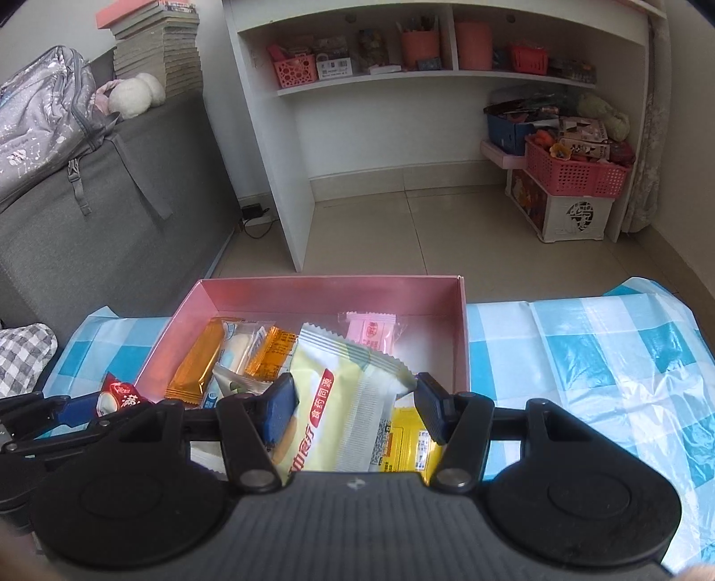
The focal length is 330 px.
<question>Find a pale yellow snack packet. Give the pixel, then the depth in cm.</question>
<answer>(344, 402), 12.6 cm</answer>
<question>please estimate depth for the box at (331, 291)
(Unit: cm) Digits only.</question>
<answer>28.1</answer>
